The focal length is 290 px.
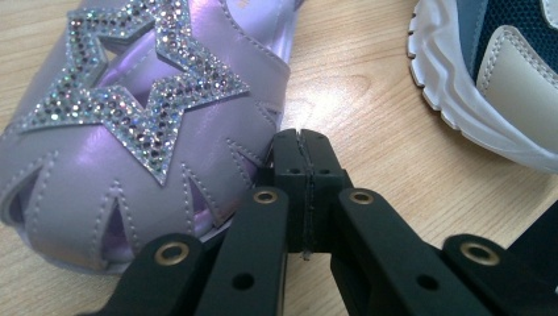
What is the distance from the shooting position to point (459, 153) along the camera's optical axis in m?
0.141

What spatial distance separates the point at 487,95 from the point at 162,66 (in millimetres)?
129

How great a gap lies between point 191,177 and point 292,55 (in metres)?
0.087

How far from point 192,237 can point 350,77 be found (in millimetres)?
112

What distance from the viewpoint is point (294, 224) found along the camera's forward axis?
0.081m

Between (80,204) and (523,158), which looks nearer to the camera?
(80,204)

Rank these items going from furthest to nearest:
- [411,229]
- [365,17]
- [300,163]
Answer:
1. [365,17]
2. [300,163]
3. [411,229]

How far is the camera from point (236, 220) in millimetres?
66

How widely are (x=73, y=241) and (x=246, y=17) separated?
7.9cm

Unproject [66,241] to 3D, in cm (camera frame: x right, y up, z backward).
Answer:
(-5.2, -2.1, -7.0)

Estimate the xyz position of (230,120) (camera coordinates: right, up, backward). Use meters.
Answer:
(-0.014, 0.011, -0.086)

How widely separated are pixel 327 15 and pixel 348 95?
0.051 m

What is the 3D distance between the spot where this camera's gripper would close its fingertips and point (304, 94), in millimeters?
35

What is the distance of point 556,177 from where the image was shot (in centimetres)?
15.0

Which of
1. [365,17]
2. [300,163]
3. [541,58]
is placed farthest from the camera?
[365,17]

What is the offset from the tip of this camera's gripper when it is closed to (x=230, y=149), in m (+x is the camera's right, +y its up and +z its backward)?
(-0.019, -0.002, 0.020)

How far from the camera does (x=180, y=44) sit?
0.266ft

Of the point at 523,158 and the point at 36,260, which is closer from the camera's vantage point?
the point at 36,260

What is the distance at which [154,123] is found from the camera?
0.248 ft

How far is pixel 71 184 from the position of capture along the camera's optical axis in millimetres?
68

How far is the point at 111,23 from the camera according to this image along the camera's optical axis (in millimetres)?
78

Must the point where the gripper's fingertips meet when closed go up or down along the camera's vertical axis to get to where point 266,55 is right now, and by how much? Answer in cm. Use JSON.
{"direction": "up", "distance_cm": 2.9}

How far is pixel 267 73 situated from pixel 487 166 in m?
0.122

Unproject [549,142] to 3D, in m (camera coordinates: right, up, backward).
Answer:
(0.106, 0.006, -0.111)

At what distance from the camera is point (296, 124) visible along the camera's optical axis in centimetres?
12.5

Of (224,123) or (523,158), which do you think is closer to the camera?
(224,123)

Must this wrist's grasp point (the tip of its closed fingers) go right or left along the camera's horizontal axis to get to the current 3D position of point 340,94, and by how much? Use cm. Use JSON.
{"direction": "right", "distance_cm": 2.5}
